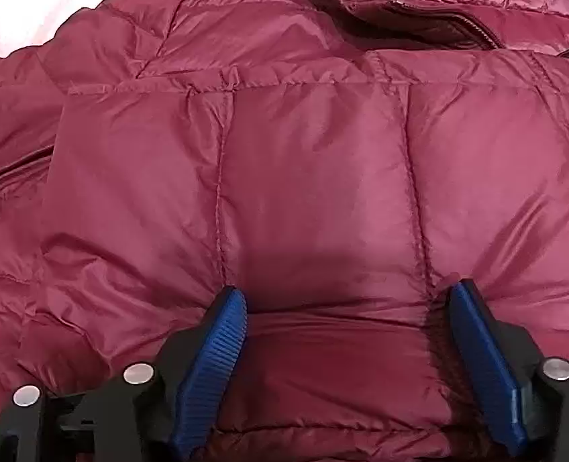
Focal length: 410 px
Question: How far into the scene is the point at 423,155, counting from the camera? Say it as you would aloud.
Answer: thirteen centimetres

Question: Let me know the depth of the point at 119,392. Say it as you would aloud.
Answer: seven centimetres

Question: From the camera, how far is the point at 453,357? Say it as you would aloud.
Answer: ten centimetres

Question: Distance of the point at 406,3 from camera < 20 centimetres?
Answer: yes

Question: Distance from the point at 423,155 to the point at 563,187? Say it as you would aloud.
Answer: five centimetres

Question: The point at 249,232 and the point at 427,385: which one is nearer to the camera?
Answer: the point at 427,385

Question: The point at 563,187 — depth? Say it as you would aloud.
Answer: twelve centimetres

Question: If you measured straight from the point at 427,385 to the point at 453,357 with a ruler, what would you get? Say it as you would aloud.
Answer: one centimetre

